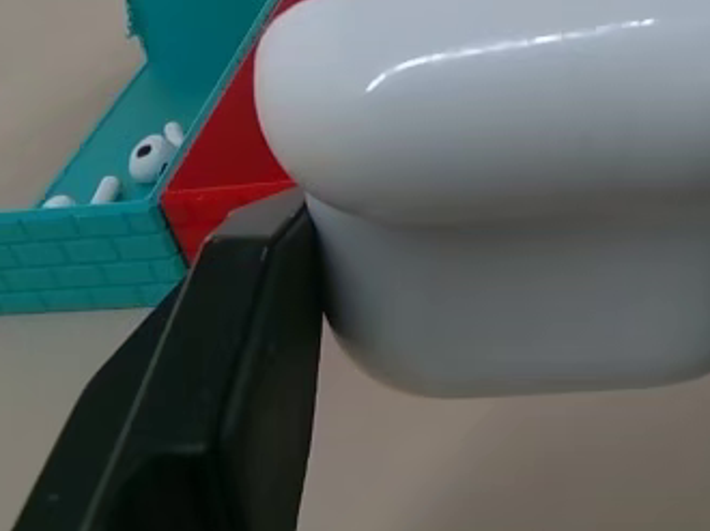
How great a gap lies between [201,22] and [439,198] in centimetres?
27.3

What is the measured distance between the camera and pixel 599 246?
0.083 metres

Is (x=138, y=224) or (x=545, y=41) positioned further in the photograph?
(x=138, y=224)

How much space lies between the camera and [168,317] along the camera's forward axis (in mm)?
76

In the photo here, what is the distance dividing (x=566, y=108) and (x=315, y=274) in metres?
0.036

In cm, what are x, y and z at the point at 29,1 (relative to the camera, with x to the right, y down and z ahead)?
(-16.6, -13.6, 44.0)

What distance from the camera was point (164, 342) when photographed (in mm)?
72

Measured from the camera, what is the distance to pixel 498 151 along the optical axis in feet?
0.237

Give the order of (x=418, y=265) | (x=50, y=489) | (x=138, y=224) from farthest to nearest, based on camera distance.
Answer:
(x=138, y=224), (x=418, y=265), (x=50, y=489)

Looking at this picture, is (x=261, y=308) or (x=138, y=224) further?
(x=138, y=224)

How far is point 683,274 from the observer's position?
0.272 feet

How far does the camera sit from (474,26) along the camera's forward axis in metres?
0.073

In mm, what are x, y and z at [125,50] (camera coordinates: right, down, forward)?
(-96, -91, 360)

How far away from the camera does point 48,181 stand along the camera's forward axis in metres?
0.289

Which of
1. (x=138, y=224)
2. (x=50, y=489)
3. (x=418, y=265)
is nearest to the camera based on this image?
(x=50, y=489)

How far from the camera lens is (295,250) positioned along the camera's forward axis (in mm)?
87

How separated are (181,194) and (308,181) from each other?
133mm

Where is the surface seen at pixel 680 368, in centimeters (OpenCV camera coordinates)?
(3.5, 1.1, 8.8)

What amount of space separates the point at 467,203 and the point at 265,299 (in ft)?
0.066

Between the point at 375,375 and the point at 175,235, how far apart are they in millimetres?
127

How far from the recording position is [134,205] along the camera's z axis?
0.207m

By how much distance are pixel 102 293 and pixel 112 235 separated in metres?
0.021
